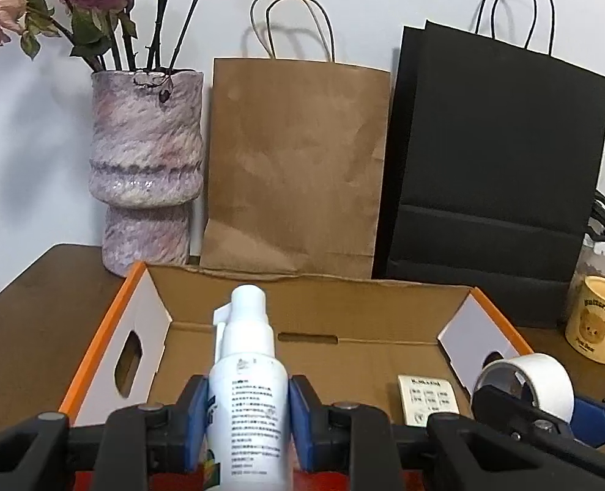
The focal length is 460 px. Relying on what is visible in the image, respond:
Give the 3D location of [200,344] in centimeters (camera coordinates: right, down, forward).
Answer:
(-9.2, 9.1, 40.3)

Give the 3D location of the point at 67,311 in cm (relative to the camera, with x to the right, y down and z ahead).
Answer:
(-24.1, 6.6, 42.3)

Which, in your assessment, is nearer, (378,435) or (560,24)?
(378,435)

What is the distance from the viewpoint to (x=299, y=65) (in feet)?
1.58

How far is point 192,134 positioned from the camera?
47.4 centimetres

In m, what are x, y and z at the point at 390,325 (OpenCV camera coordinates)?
(0.088, 0.079, 0.444)

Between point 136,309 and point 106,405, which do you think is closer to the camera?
point 106,405

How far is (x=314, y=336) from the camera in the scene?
1.453 feet

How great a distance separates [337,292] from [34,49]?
0.39 meters

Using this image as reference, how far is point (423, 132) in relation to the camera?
45.6cm

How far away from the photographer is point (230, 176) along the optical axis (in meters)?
0.53

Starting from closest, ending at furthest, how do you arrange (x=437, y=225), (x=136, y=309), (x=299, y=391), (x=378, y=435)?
(x=378, y=435) < (x=299, y=391) < (x=136, y=309) < (x=437, y=225)

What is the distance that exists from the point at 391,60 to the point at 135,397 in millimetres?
470

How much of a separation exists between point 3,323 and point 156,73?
29.5cm

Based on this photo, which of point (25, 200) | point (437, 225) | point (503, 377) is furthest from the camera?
point (25, 200)

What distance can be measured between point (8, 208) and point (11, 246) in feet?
0.21

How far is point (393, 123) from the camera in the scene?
1.703ft

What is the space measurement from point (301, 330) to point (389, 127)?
26.7cm

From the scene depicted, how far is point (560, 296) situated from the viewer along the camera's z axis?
0.51 meters

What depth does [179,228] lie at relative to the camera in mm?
518

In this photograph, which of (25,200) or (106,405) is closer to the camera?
(106,405)

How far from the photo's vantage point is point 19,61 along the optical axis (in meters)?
0.51
